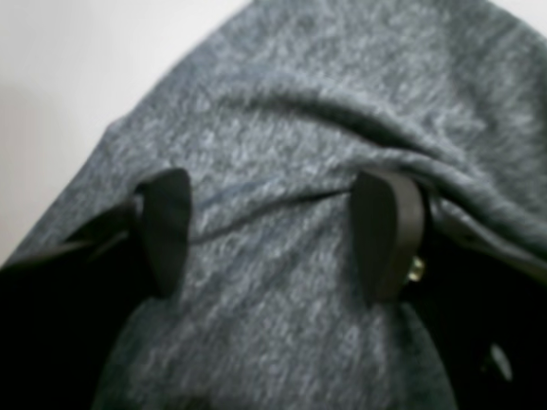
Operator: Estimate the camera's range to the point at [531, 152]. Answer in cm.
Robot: 13.6 cm
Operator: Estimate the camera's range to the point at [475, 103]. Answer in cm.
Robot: 14.7 cm
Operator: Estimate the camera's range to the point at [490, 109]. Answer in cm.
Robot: 14.4 cm
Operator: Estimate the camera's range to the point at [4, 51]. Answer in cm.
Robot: 17.0 cm
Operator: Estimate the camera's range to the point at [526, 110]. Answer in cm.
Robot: 14.0 cm
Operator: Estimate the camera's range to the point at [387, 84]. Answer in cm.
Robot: 15.4 cm
